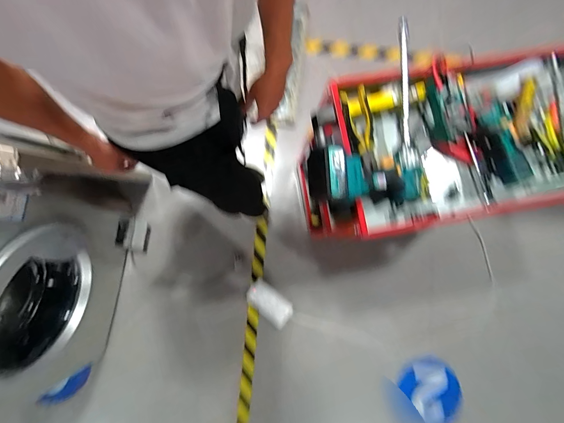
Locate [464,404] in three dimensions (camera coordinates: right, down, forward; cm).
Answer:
(78.0, 82.7, 123.8)

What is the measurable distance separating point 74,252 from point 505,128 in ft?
3.734

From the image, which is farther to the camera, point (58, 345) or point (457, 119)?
point (58, 345)

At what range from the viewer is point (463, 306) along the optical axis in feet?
4.332

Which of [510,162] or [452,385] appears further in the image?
[452,385]

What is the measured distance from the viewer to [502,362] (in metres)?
1.256

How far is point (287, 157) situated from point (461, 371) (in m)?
1.203

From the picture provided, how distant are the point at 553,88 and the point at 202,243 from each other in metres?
1.208

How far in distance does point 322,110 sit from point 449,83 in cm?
26.9

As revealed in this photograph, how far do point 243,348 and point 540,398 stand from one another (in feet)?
4.047

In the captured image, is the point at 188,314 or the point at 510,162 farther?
the point at 188,314

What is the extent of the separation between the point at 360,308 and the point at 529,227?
2.955ft

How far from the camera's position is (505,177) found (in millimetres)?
635

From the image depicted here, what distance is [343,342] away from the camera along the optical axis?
1261 millimetres

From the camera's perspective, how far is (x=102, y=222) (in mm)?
1030

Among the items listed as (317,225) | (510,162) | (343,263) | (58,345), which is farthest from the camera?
(343,263)

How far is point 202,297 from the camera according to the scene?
1.244 m

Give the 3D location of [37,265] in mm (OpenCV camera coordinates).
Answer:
(-755, 165, 892)

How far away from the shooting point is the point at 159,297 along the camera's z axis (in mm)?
1260

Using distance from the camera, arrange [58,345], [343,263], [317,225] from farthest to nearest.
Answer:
1. [343,263]
2. [317,225]
3. [58,345]

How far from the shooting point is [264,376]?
122.2 centimetres

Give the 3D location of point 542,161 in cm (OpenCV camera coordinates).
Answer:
(62.2, -11.9, 69.0)

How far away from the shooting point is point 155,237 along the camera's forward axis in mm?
1230
